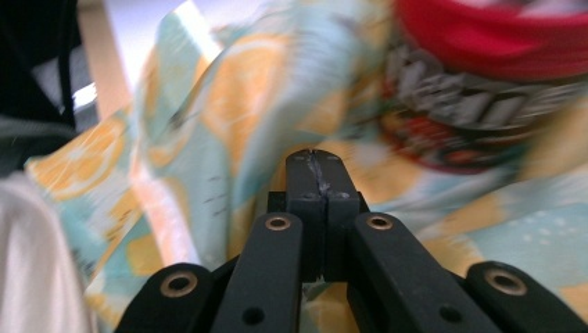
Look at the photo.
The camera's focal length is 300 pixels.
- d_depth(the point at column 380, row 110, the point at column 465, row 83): 0.05 m
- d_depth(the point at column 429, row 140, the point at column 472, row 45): 0.04 m
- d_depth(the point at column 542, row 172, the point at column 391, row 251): 0.05 m
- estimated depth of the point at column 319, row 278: 0.08 m
